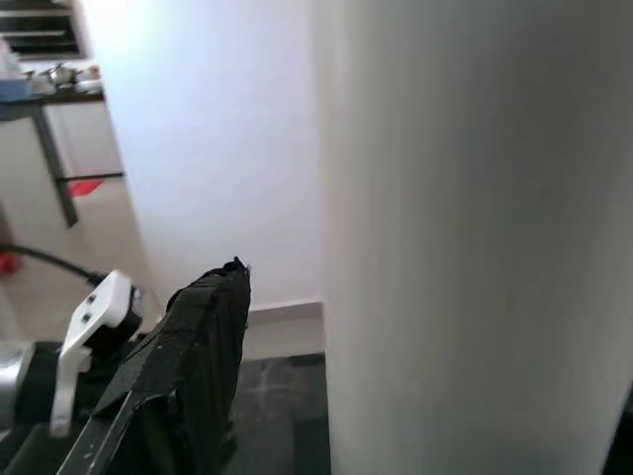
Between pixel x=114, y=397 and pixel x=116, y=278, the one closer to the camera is pixel x=114, y=397.
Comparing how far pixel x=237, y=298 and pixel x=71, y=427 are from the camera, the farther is pixel x=71, y=427.
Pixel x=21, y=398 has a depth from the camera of 25.1 cm.
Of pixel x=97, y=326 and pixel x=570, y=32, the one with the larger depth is pixel x=97, y=326.
